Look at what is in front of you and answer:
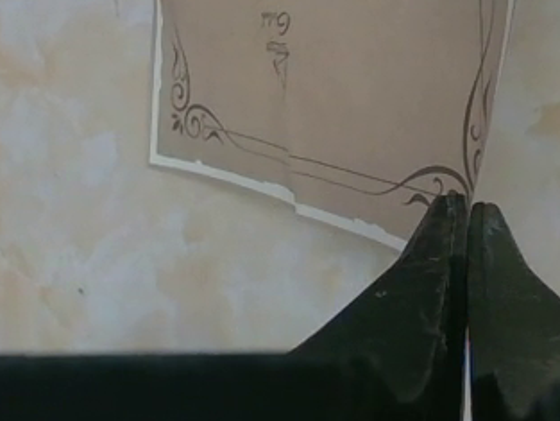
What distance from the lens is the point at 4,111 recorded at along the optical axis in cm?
31.6

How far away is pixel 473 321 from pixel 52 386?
61mm

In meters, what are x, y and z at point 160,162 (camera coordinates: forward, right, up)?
(0.285, -0.040, 0.017)

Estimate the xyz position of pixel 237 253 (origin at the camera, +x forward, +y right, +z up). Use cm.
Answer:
(27.5, -1.3, -1.4)

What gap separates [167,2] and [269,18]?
51 millimetres

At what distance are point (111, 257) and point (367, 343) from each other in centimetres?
22.6

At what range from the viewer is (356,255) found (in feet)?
0.831

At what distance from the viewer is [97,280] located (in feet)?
0.995

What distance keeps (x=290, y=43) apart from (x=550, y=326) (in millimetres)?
166

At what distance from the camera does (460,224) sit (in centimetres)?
12.5

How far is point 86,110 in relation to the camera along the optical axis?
0.298 m

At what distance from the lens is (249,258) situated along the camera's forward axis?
0.272m

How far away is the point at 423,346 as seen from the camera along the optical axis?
8.1 centimetres

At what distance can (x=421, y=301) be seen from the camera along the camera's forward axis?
0.094 m

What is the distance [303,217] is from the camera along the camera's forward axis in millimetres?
261

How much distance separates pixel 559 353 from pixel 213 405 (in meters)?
0.052

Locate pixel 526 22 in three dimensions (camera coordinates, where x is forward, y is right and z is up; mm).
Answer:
(218, 73, 56)
